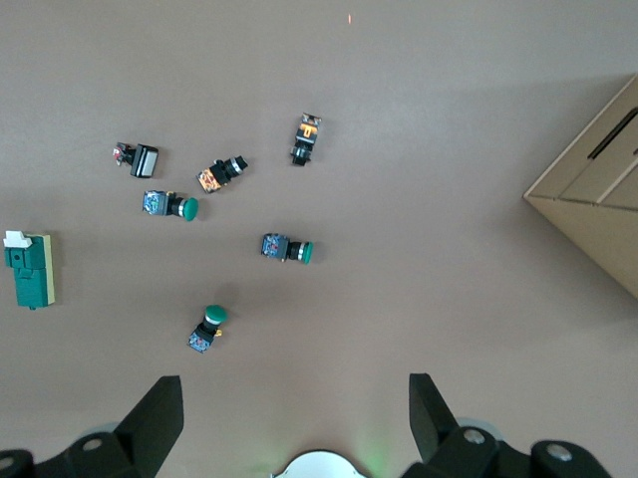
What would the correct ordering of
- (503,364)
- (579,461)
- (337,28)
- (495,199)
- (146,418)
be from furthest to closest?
(503,364), (495,199), (337,28), (146,418), (579,461)

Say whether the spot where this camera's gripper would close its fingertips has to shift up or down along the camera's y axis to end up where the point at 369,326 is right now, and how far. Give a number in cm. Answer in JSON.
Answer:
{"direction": "down", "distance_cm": 8.8}

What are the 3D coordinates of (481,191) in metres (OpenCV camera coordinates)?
(0.258, -0.079, 0.619)

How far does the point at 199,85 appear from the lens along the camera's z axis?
598 mm

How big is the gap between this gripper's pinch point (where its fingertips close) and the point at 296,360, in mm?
540

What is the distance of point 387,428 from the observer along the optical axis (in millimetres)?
702

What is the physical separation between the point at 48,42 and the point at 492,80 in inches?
27.08

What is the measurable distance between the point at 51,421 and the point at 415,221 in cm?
76.0

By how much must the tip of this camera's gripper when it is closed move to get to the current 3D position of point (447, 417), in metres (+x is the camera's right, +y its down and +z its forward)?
(0.049, -0.006, -0.048)

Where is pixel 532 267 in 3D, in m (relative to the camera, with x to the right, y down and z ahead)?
(0.353, 0.045, 0.640)

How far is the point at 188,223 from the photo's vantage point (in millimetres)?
639

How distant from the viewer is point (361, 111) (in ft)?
1.969

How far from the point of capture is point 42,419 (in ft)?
2.345

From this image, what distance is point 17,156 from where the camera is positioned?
624 mm

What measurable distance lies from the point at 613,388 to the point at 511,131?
492 mm

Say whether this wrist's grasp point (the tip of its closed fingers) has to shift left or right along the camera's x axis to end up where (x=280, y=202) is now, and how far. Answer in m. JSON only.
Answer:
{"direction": "left", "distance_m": 0.056}

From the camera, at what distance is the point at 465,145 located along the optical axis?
1.989 ft

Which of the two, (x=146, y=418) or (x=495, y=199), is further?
(x=495, y=199)

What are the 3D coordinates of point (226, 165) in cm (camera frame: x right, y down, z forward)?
(-14.6, -11.6, 59.6)

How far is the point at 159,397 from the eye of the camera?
130mm

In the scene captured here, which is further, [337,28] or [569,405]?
[569,405]

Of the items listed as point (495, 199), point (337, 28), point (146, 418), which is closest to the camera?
point (146, 418)

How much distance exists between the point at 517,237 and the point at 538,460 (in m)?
0.604

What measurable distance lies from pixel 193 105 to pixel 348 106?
0.796 ft

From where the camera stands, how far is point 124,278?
65.9 centimetres

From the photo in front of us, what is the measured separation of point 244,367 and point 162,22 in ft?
1.901

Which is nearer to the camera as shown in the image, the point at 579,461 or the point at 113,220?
the point at 579,461
